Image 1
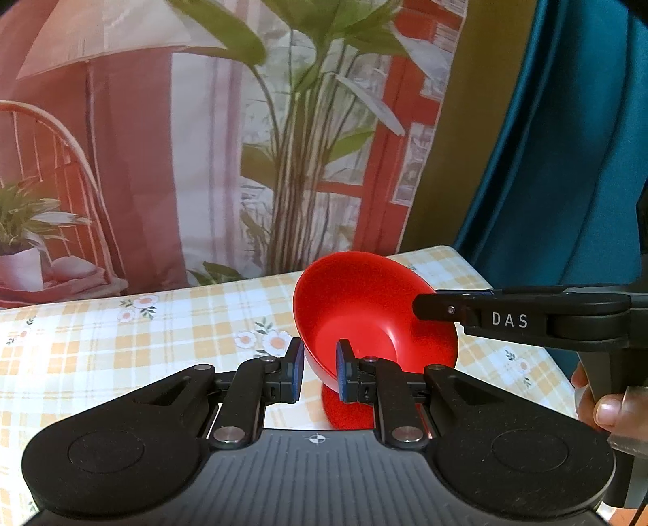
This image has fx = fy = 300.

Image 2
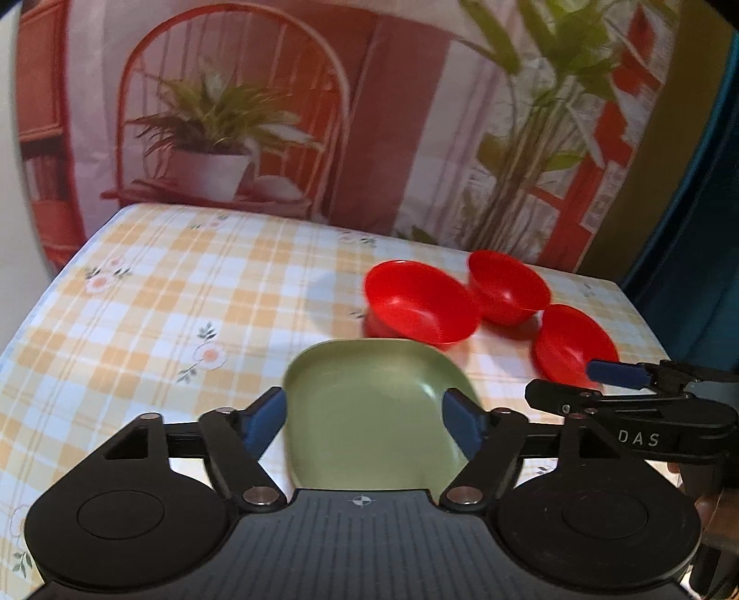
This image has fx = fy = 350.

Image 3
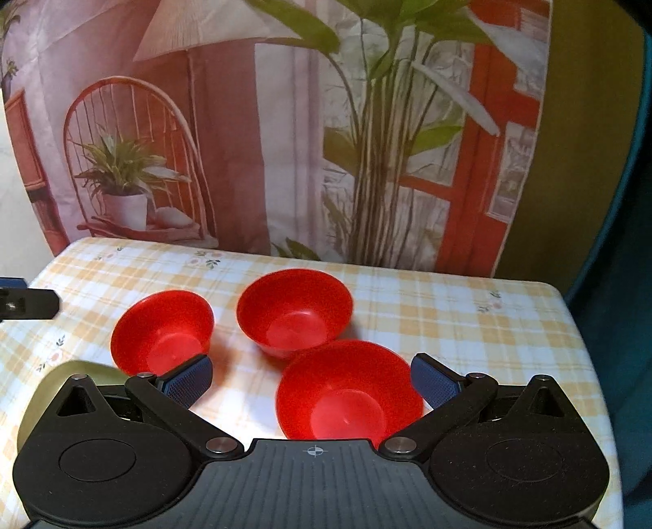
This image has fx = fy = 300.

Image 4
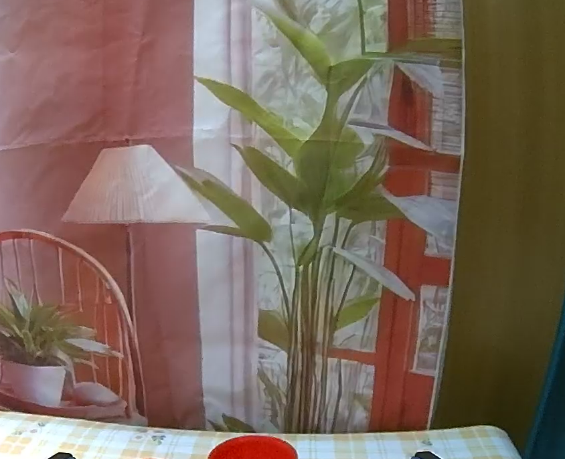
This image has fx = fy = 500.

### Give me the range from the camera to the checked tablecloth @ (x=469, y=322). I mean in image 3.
13.6 inches

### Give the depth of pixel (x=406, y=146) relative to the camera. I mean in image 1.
15.7 inches

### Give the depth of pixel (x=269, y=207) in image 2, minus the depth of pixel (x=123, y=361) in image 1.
10.1 inches

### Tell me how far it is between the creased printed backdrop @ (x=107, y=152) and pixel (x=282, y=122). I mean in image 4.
10.6 inches

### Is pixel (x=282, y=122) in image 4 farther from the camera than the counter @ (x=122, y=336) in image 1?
yes

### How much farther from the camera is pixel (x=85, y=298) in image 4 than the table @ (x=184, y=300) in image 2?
19.5 inches

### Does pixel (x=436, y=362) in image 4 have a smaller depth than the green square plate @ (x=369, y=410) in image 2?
no

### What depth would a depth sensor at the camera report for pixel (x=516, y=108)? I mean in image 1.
16.3 inches

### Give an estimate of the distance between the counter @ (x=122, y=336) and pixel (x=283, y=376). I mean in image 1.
11.1 inches

